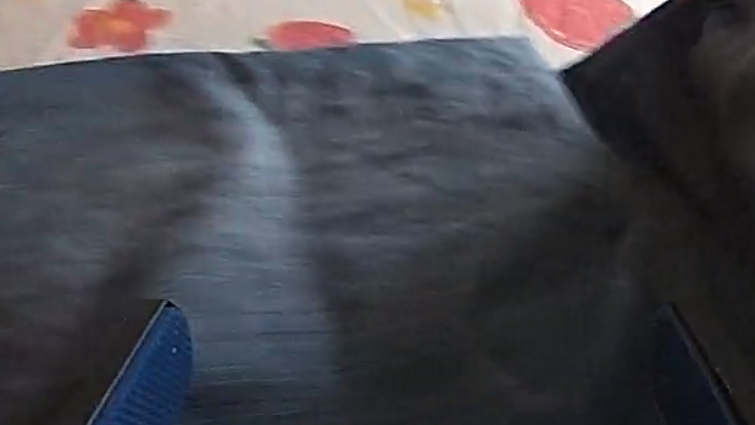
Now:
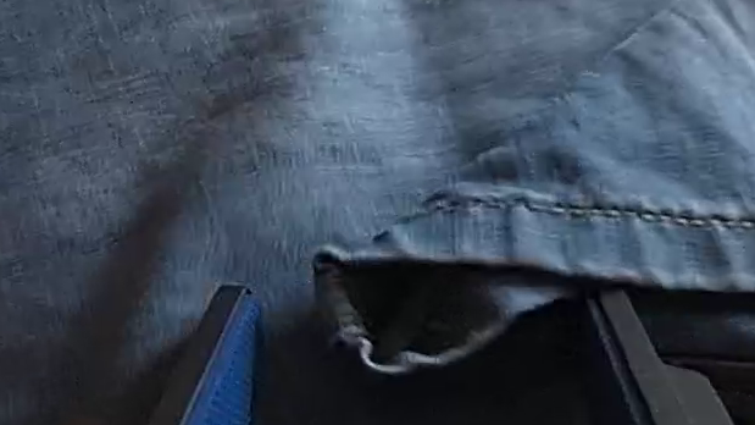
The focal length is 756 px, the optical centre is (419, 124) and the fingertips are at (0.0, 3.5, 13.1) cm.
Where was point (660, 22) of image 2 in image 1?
[473, 184]
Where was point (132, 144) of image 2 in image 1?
[109, 234]
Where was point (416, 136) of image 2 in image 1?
[288, 250]
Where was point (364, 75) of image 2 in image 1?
[258, 209]
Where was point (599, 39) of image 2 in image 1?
[428, 195]
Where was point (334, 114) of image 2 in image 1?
[236, 230]
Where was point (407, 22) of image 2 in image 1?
[294, 179]
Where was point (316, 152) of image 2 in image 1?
[221, 251]
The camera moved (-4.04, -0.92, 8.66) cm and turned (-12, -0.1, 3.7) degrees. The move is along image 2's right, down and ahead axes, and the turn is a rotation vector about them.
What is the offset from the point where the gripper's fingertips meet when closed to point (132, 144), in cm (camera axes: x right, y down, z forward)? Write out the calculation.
Same point in image 1: (109, 234)
Lens distortion: too large to triangulate
Depth by eye ≈ 13.6 cm
Right of the camera ≈ -5.4 cm
Down from the camera ≈ 0.4 cm
From the fingertips = (right, down, depth) - fingertips = (-5.4, 0.4, 13.6) - (0.0, 3.5, 13.1) = (-5.4, -3.1, 0.5) cm
Between the fingers? no
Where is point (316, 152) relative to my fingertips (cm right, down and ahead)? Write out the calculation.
Same point in image 1: (221, 251)
Lens distortion: too large to triangulate
Depth by eye ≈ 13.8 cm
Right of the camera = (x - centre x) · depth / focal length = (316 - 419) · 13.8 / 756 = -1.9 cm
Down from the camera = (y - centre y) · depth / focal length = (152 - 124) · 13.8 / 756 = 0.5 cm
From the fingertips = (right, down, depth) - fingertips = (-1.9, 0.5, 13.8) - (0.0, 3.5, 13.1) = (-1.9, -3.0, 0.7) cm
Between the fingers? no
